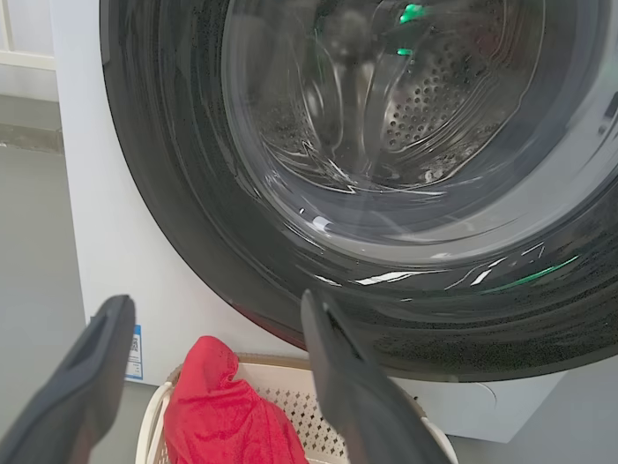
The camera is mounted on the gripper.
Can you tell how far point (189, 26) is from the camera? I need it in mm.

317 mm

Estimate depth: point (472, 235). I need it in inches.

17.1 in

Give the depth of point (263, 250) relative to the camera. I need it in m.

0.406 m

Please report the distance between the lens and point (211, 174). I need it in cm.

37.8 cm

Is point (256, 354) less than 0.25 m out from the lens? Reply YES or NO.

NO

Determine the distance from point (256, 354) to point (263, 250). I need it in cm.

16.9 cm

